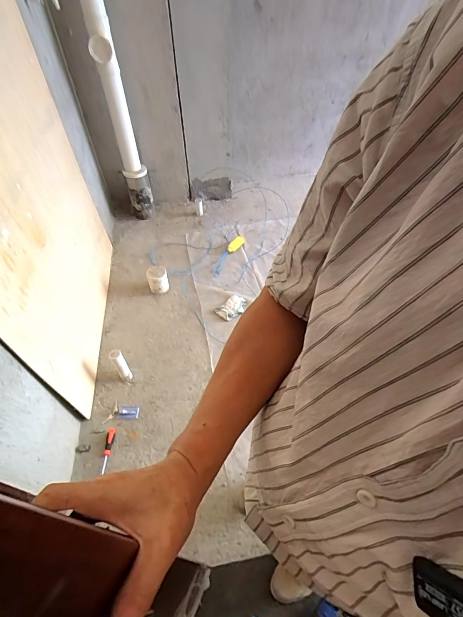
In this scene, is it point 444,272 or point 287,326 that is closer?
point 444,272

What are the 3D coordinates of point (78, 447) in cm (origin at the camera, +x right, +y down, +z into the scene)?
(-63.5, 58.0, 130.1)

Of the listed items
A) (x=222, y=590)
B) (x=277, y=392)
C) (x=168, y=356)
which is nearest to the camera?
(x=277, y=392)

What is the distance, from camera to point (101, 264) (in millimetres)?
1808

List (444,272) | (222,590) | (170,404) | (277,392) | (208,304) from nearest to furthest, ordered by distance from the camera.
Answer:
(444,272) → (277,392) → (222,590) → (170,404) → (208,304)

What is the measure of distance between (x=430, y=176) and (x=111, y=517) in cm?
31.7

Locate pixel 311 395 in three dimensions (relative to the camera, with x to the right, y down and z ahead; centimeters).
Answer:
(6.1, 6.6, 23.8)

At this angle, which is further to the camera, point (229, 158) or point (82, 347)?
point (229, 158)

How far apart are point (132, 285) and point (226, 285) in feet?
1.835

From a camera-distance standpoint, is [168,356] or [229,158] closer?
[168,356]

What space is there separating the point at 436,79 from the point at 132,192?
89.37 inches

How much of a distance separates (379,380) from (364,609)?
0.201 meters

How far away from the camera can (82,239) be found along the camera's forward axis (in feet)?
5.329

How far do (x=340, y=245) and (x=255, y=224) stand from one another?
2148mm

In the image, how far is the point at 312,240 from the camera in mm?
272

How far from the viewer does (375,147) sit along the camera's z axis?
0.690 ft

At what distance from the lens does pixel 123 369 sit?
1.443 metres

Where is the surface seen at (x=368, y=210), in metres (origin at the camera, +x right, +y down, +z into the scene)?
(0.090, -0.064, 0.204)

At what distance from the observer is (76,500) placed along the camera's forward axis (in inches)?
9.16

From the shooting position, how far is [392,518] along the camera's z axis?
0.693 ft

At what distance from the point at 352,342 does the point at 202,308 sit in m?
1.566

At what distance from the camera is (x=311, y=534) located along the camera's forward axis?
252mm

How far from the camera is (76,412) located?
1281 mm
